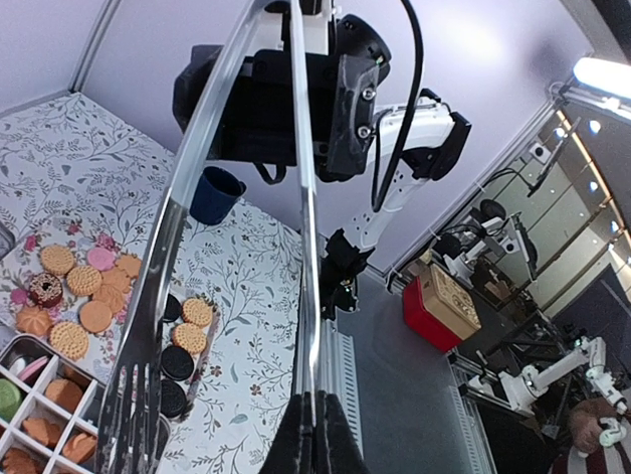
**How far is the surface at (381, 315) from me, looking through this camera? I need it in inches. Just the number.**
32.4

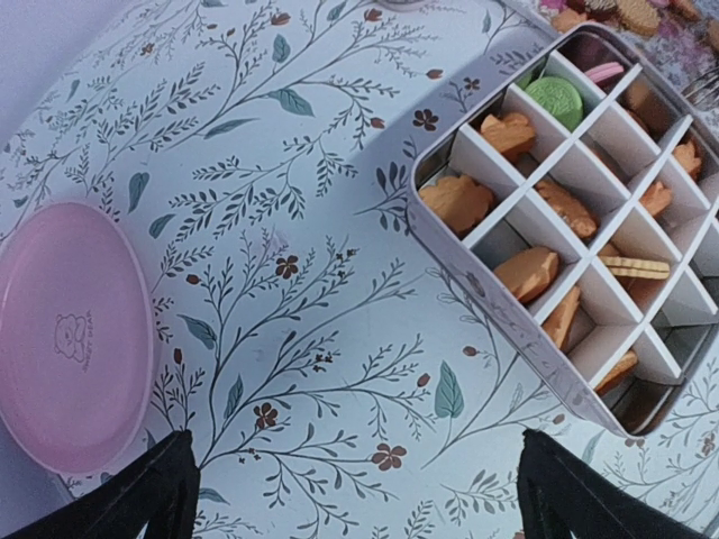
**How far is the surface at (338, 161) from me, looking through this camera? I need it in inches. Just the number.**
9.2

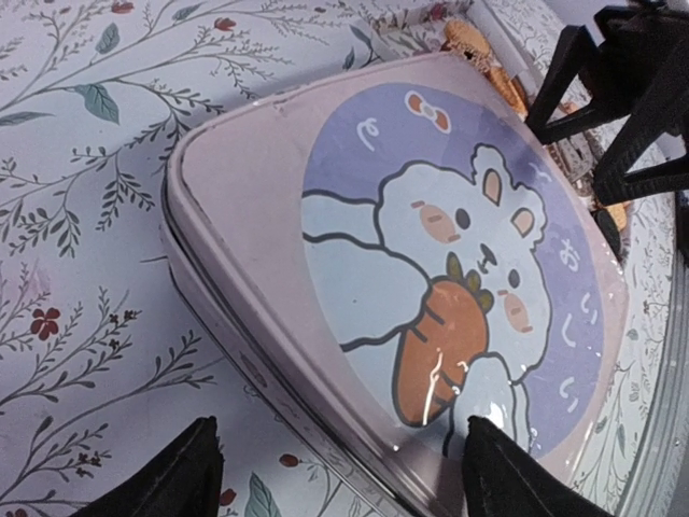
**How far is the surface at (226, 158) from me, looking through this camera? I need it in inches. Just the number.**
3.7

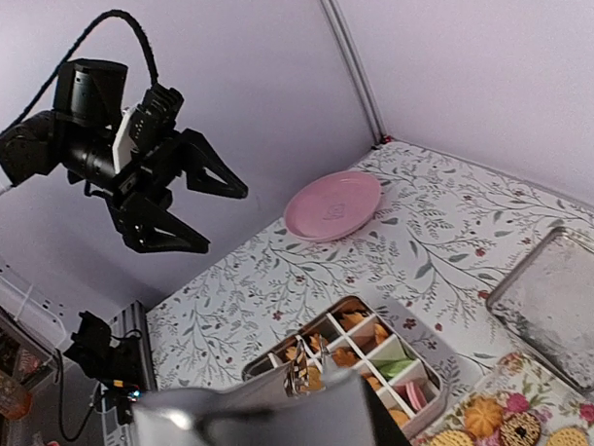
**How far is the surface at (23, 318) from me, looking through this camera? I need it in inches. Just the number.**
14.7

